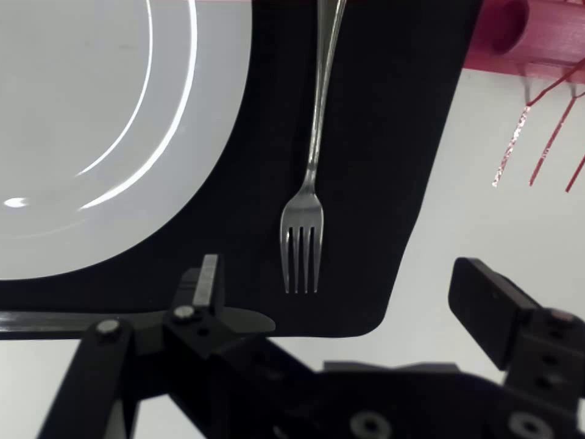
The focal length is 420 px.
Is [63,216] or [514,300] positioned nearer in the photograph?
[514,300]

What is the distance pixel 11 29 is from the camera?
17.2 cm

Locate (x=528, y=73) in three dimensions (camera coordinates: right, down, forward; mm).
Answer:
(130, -81, 245)

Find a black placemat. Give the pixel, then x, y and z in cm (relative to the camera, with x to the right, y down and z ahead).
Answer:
(369, 152), at (4.3, -3.8, 24.3)

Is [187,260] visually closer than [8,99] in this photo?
No

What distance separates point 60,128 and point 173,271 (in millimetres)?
103

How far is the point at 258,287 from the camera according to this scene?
269 millimetres

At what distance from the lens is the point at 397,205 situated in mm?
263

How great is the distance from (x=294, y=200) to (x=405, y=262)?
0.312ft

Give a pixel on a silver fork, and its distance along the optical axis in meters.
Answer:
(304, 210), 0.247 meters

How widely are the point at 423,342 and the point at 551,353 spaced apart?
24.5 cm

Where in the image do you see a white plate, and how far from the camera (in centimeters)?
(53, 152), 19.8 centimeters

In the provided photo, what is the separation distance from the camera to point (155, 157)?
0.202 m

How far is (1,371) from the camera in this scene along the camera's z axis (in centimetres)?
25.9

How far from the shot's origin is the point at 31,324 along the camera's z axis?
0.245 m

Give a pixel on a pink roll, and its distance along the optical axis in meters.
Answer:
(559, 36), 0.212 meters

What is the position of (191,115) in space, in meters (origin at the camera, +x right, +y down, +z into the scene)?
(-0.048, -0.050, 0.195)

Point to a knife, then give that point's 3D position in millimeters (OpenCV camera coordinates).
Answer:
(22, 321), at (-166, 63, 242)

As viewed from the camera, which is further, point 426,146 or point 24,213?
point 426,146

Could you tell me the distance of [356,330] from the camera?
1.000 ft

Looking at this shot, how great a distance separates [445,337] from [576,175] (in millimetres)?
141

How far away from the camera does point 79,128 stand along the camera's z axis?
0.195 metres
